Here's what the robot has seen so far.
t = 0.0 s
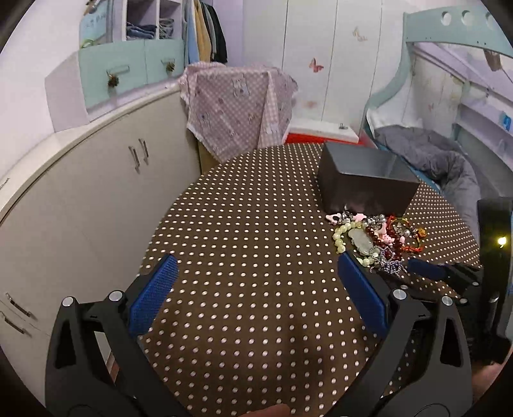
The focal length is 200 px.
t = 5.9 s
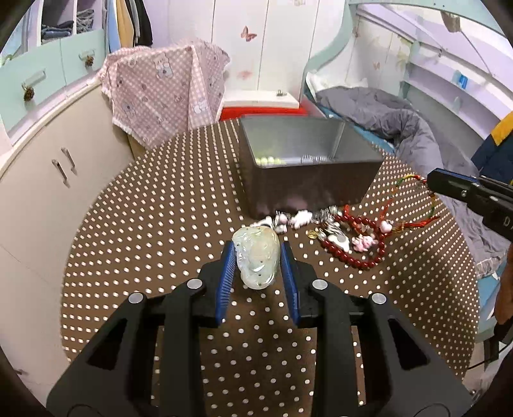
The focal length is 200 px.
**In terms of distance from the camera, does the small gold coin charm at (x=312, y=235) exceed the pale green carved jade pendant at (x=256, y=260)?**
Yes

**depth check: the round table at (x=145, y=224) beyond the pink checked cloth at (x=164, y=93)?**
No

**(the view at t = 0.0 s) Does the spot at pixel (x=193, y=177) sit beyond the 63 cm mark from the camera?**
Yes

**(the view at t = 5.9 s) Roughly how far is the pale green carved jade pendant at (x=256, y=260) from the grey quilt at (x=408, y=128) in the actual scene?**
About 114.1 cm

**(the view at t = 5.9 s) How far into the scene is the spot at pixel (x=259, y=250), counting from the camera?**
About 11.6 cm

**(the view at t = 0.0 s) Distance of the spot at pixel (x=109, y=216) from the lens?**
About 54.8 cm

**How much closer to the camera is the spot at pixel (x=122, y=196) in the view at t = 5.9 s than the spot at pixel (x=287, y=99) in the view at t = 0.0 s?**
108.9 cm

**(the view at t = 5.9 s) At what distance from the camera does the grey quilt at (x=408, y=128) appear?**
About 79.6 cm

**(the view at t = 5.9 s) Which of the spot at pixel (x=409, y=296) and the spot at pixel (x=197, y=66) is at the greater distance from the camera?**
The spot at pixel (x=197, y=66)

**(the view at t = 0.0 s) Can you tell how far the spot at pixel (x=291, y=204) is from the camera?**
About 27.2 cm

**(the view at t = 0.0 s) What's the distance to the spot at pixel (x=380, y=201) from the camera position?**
About 23.6 cm

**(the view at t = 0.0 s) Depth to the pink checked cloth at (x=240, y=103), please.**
About 92.7 cm

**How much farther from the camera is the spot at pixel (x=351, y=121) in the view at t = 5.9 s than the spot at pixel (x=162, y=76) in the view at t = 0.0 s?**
27.8 cm

